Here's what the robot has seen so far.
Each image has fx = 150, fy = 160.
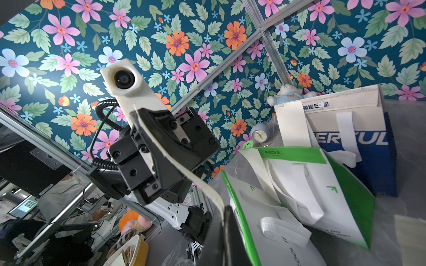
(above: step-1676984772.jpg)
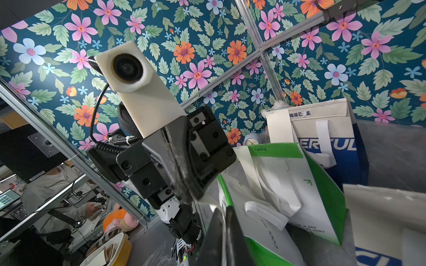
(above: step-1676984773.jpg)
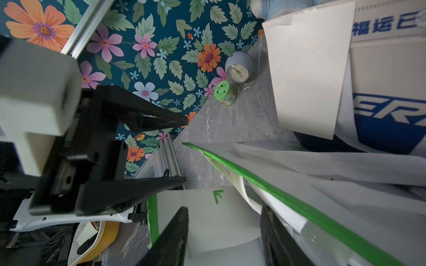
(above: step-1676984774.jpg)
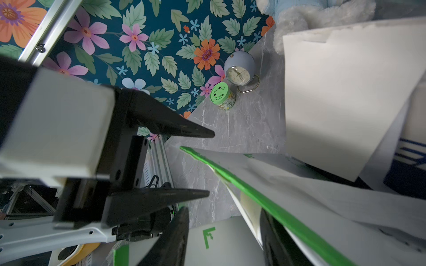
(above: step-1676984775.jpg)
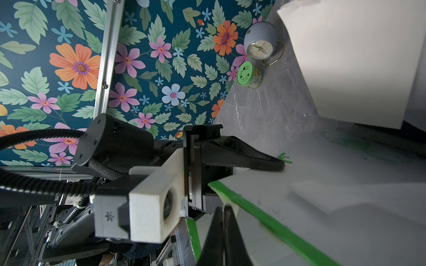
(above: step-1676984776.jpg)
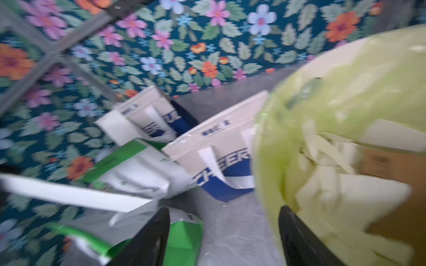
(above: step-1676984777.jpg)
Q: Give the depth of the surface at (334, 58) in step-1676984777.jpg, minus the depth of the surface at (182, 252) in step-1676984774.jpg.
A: 90 mm
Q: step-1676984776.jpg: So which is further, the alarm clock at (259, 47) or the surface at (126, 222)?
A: the alarm clock at (259, 47)
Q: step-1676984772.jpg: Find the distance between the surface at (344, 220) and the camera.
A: 271 mm
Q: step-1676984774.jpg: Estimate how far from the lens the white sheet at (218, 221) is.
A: 186 mm
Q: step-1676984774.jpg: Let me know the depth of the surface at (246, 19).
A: 552 mm
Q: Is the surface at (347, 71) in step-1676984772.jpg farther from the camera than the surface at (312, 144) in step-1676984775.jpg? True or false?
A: true
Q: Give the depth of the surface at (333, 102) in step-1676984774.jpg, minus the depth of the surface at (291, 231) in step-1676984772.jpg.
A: -77 mm
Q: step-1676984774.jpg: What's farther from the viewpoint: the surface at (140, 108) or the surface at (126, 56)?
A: the surface at (126, 56)
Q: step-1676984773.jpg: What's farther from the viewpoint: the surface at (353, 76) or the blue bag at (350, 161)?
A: the surface at (353, 76)
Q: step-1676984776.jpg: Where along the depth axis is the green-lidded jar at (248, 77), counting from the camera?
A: 442 mm
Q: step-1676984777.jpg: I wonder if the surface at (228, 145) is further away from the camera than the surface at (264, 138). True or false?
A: true
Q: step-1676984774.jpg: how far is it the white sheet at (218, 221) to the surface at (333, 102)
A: 182 mm
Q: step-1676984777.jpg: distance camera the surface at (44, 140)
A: 612 mm
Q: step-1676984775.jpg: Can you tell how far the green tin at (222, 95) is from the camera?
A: 443 mm
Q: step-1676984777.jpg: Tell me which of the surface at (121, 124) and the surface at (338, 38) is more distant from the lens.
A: the surface at (338, 38)
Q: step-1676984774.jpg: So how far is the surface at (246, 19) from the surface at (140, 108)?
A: 570 mm
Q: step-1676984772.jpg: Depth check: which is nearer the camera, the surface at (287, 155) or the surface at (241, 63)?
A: the surface at (287, 155)
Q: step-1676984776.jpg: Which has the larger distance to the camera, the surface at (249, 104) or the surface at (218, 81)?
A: the surface at (218, 81)
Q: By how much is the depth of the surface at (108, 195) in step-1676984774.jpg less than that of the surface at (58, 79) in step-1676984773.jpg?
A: 513 mm
